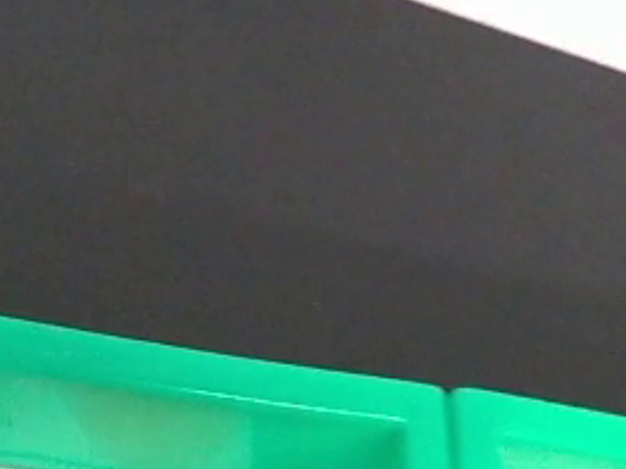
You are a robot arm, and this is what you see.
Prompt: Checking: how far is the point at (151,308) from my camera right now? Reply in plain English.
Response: The depth of the point at (151,308) is 11 in.

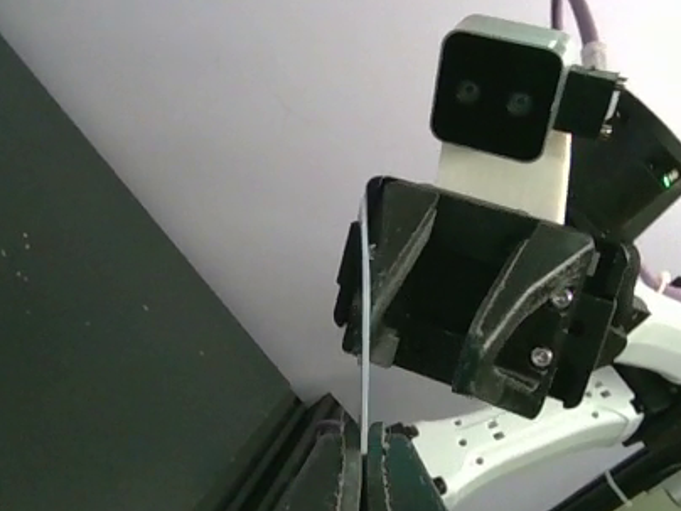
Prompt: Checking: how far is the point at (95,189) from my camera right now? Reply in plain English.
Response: The depth of the point at (95,189) is 28 in.

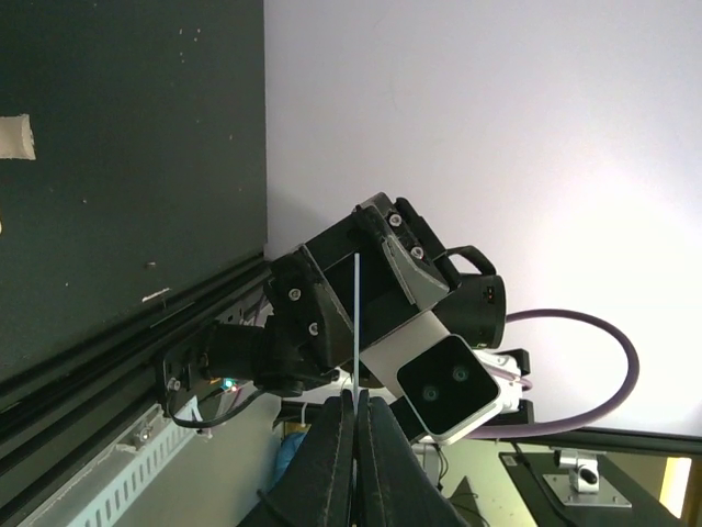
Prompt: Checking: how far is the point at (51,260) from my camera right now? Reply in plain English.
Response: The depth of the point at (51,260) is 11 in.

